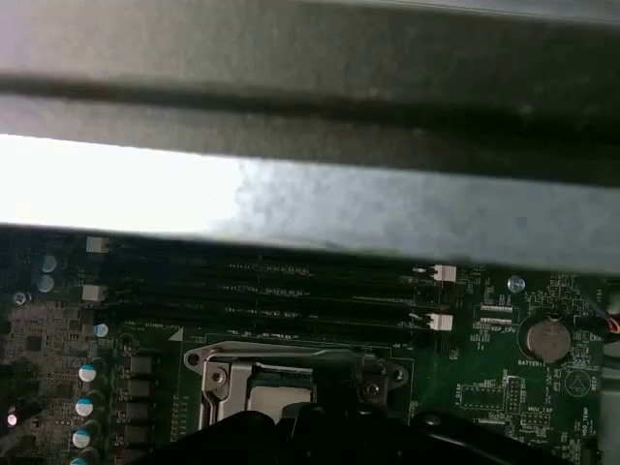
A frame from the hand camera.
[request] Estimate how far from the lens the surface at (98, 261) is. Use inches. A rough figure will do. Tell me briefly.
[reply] Maybe 6 inches.
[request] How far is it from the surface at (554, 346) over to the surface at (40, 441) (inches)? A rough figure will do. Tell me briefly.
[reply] Looks like 9 inches.
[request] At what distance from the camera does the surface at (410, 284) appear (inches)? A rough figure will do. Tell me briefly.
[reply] That's 7 inches.
